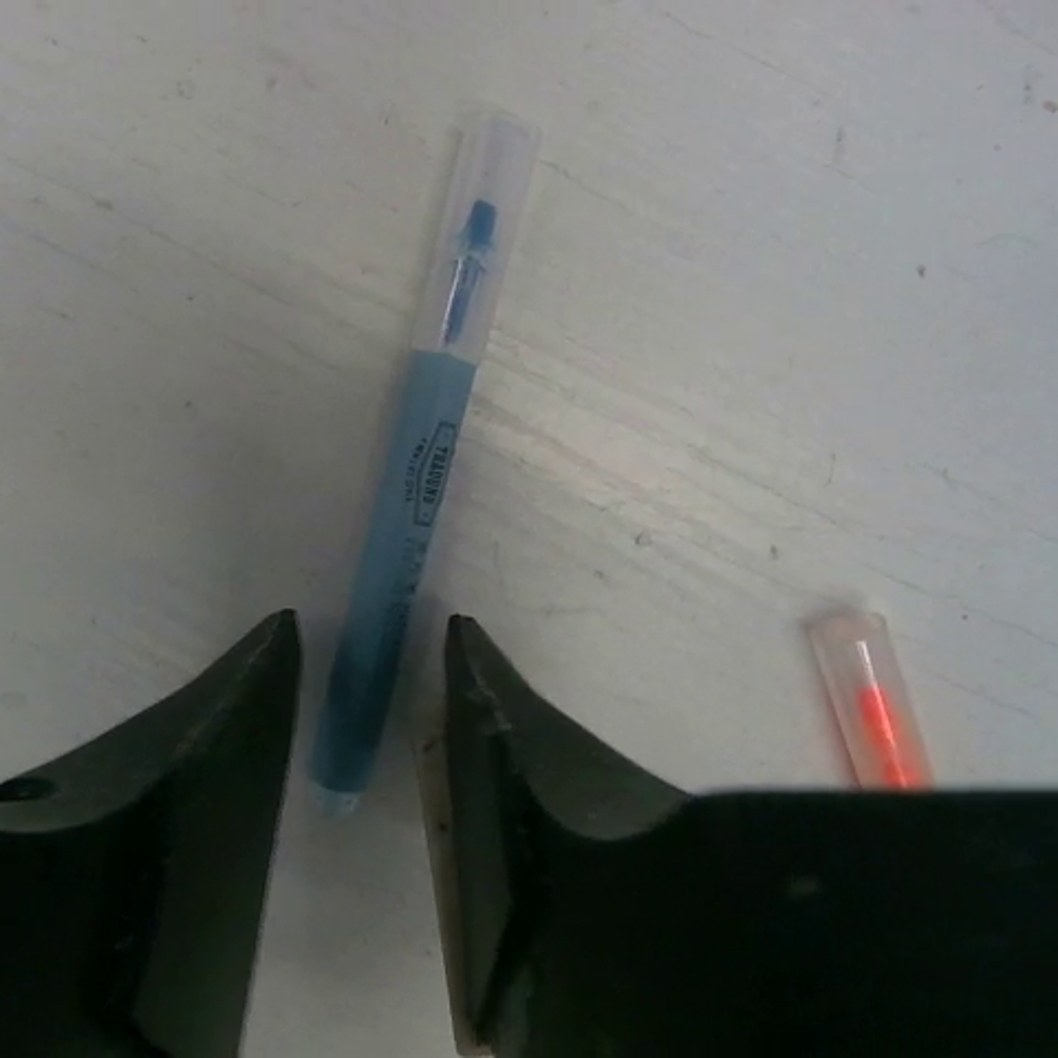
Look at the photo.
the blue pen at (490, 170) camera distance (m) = 0.144
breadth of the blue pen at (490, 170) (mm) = 10
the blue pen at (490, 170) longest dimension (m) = 0.125
